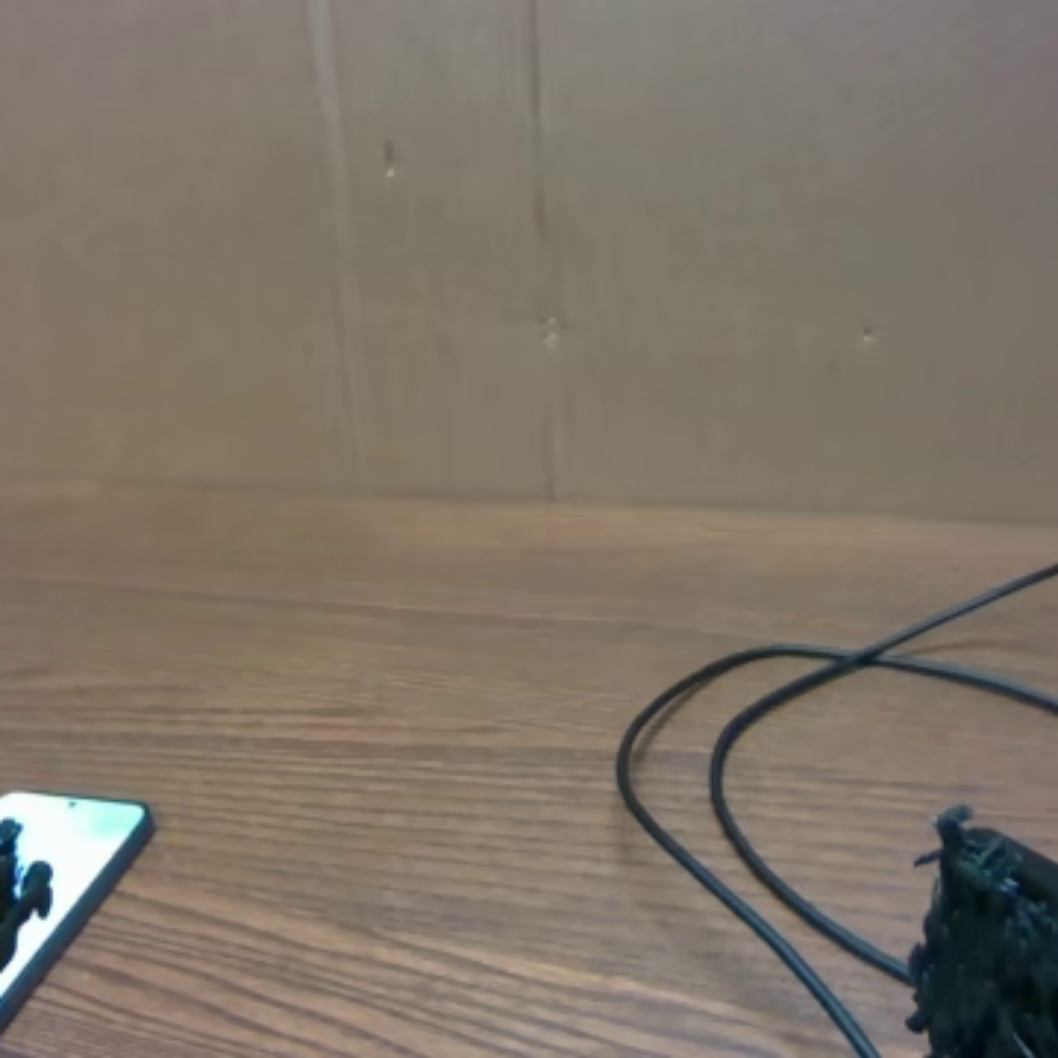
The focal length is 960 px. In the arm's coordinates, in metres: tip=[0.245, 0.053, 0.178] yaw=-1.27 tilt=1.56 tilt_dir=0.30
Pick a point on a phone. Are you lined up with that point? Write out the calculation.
Phone: pixel (86, 833)
Spot straight below the gripper: below the picture
Offset right in the picture: about -0.172 m
Offset up in the picture: about 0.219 m
Picture right, in the arm's axes = (cos(yaw), sin(yaw)) = (cos(-1.27), sin(-1.27)) = (0.296, -0.955)
Picture up, in the arm's axes = (-sin(yaw), cos(yaw)) = (0.955, 0.296)
Move = offset right * picture right + offset up * picture up = -0.172 * (0.296, -0.955) + 0.219 * (0.955, 0.296) = (0.158, 0.229) m
Target = tip + move = (0.245, 0.053) + (0.158, 0.229) = (0.403, 0.282) m
Length of the move = sqrt(0.158^2 + 0.229^2) = 0.278 m
Lined up (within 0.02 m)? 0.278 >= 0.02, so no
